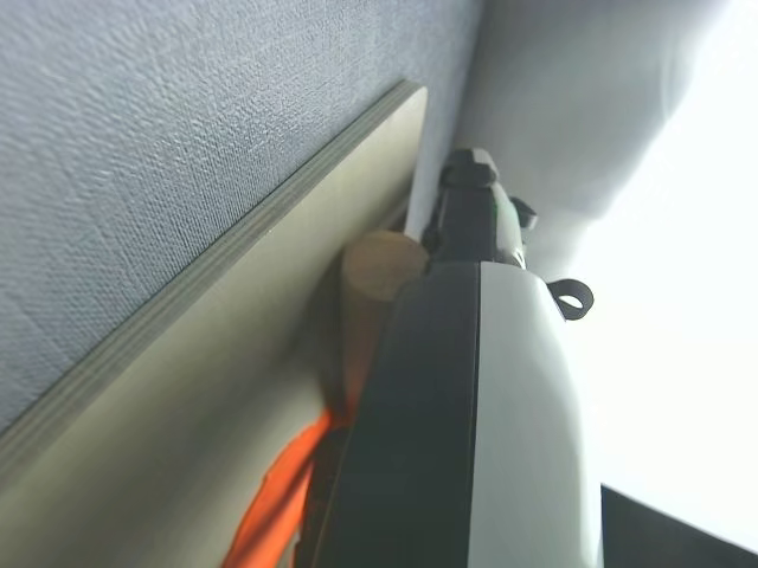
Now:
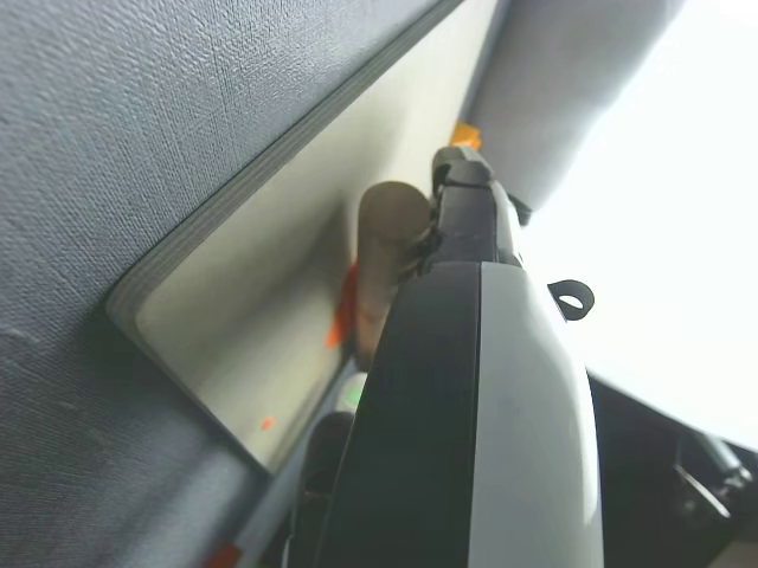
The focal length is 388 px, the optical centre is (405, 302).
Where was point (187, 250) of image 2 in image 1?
moved
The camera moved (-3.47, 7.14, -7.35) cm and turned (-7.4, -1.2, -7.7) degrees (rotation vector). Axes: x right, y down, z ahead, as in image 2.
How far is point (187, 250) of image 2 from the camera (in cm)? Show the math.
Match in image 1: it moved, so can't triangulate
Estimated depth: about 8.8 cm
